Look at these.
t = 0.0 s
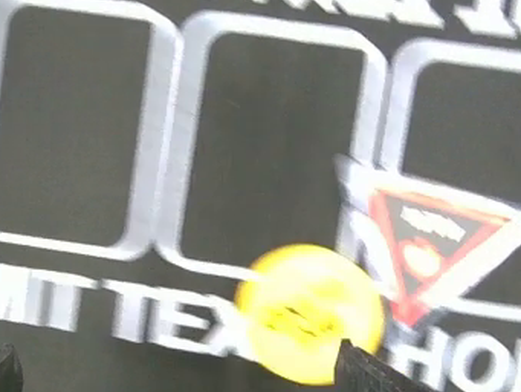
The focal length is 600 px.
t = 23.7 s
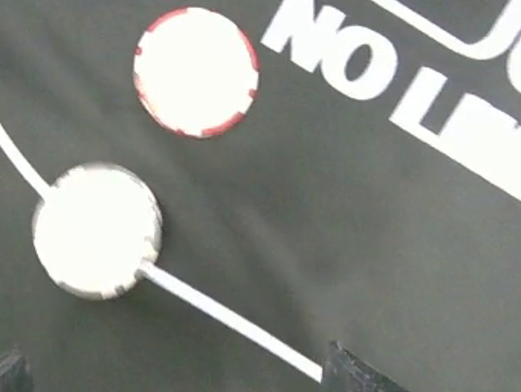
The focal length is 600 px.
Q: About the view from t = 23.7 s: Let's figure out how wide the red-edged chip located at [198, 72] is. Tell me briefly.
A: That'd be about 4.3 cm.
